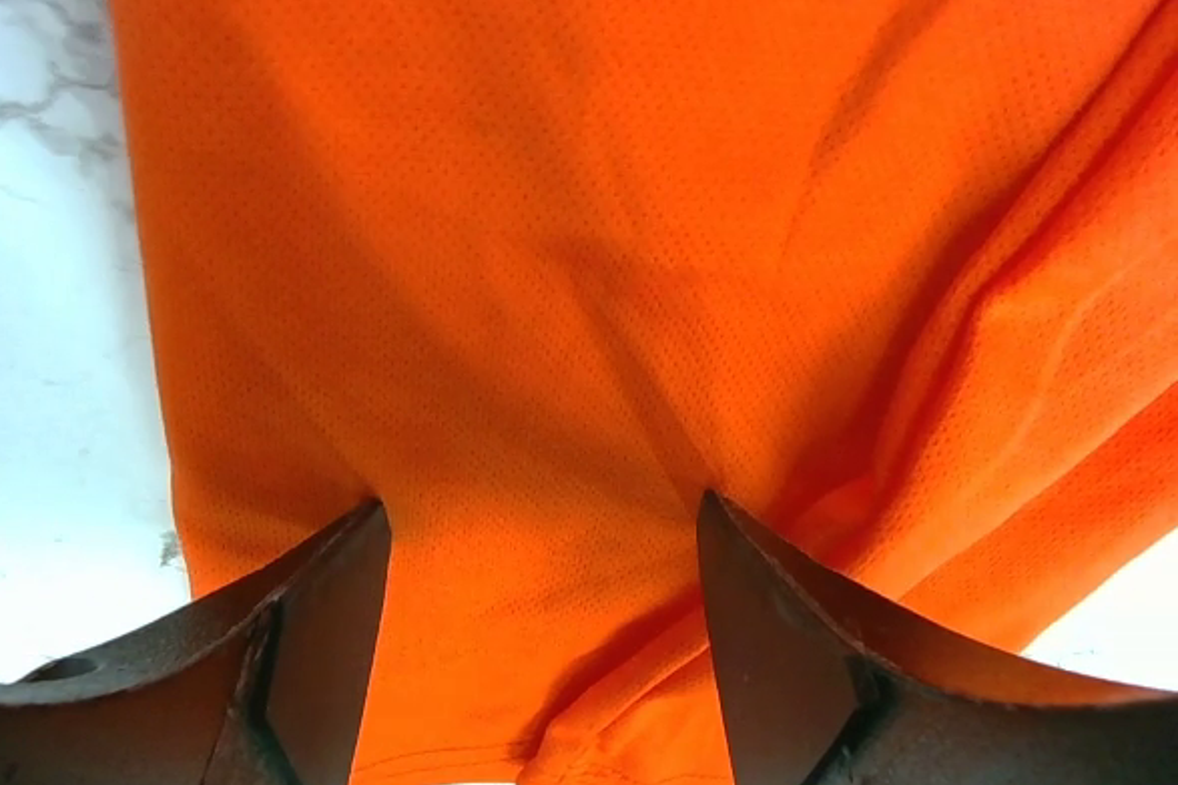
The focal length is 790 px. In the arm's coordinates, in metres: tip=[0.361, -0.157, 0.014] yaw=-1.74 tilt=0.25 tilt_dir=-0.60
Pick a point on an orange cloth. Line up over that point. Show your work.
Orange cloth: at (550, 233)
Where the gripper would land: (538, 512)
Error right in the picture ≈ 0.003 m
Error up in the picture ≈ 0.057 m
Picture right, in the arm's axes = (cos(yaw), sin(yaw)) = (cos(-1.74), sin(-1.74)) = (-0.168, -0.986)
Picture up, in the arm's axes = (-sin(yaw), cos(yaw)) = (0.986, -0.168)
Move = error right * picture right + error up * picture up = 0.003 * (-0.168, -0.986) + 0.057 * (0.986, -0.168) = (0.056, -0.013) m
Target = tip + move = (0.361, -0.157) + (0.056, -0.013) = (0.417, -0.170) m
Distance to move = sqrt(0.056^2 + (-0.013)^2) = 0.057 m
Lined up to begin with (within 0.02 m)? 0.057 >= 0.02, so no
